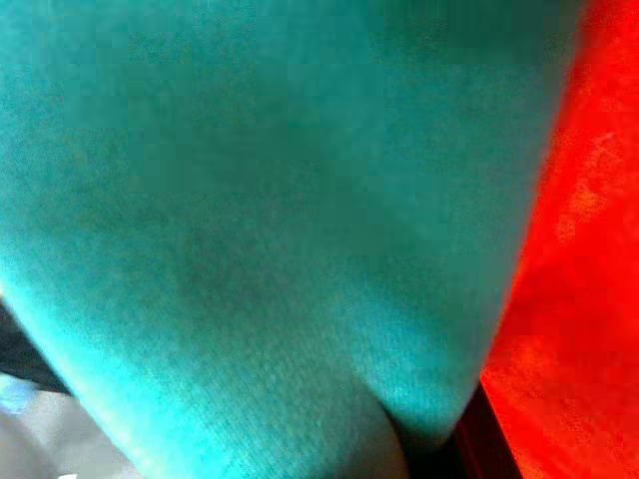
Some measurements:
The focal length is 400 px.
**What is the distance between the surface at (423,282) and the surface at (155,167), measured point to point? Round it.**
Around 2in.

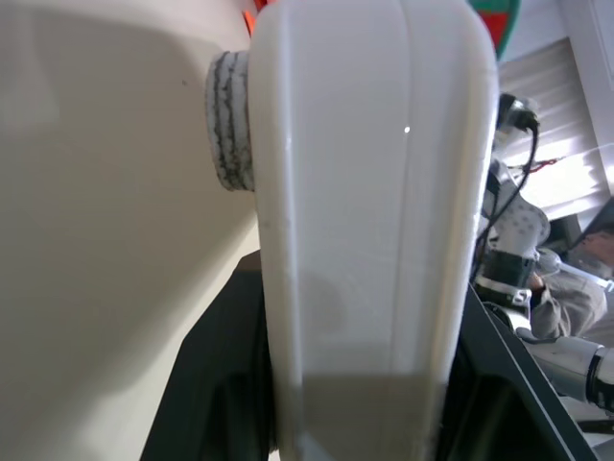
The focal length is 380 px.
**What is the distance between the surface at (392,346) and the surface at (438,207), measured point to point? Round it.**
Around 1in.

